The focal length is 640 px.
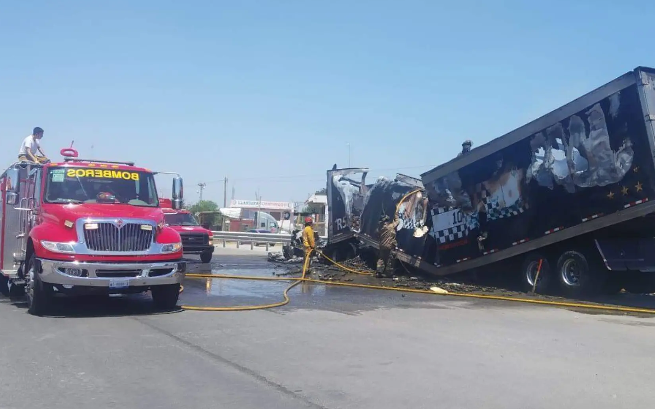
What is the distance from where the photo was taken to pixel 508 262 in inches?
583

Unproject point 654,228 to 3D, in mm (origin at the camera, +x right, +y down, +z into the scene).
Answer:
(6429, 475, 12491)

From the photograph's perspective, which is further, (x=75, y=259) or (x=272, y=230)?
(x=272, y=230)

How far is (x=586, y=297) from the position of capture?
505 inches

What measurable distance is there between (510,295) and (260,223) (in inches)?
1576

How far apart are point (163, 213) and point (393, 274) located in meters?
8.21

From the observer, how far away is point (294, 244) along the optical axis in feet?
73.2

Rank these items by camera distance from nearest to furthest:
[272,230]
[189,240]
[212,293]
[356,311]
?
[356,311], [212,293], [189,240], [272,230]

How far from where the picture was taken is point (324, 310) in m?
10.9

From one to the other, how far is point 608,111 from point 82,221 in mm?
9441

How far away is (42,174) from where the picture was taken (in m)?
10.5

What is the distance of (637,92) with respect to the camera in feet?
37.5

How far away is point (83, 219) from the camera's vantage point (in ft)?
30.7

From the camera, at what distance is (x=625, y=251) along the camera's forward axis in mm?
12675

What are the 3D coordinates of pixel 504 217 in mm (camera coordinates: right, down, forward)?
(3942, 292, 14277)

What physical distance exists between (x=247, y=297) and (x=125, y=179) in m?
3.21

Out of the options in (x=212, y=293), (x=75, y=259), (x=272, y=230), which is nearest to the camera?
(x=75, y=259)

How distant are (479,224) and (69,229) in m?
9.14

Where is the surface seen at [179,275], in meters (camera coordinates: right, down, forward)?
(-2.27, 1.09, 9.96)

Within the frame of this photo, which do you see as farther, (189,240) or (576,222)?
(189,240)

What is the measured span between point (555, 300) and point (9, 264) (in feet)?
33.7

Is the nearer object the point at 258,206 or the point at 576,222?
the point at 576,222

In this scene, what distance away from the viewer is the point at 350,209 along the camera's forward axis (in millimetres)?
19898
